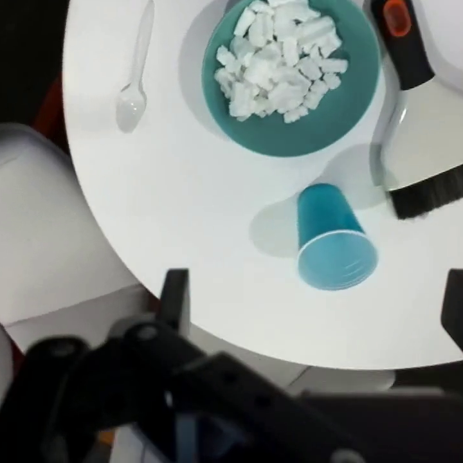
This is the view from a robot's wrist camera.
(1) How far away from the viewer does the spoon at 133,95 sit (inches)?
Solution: 21.0
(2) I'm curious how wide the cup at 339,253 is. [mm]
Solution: 80
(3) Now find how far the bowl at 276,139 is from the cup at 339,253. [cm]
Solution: 15.2
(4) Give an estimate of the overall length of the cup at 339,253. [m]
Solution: 0.132
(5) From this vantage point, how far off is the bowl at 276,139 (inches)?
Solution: 20.6
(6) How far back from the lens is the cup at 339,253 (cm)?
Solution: 55.2
